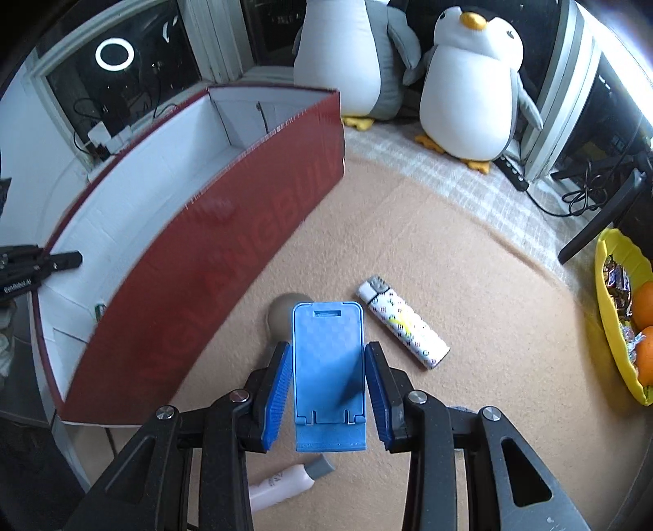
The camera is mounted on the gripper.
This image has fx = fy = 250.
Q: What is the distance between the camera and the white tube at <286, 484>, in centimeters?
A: 12.5cm
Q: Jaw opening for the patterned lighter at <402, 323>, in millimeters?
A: 23mm
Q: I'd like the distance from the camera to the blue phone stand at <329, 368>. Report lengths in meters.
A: 0.113m
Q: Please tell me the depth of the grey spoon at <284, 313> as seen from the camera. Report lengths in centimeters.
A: 18.5cm
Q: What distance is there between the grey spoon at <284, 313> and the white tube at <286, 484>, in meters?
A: 0.125m
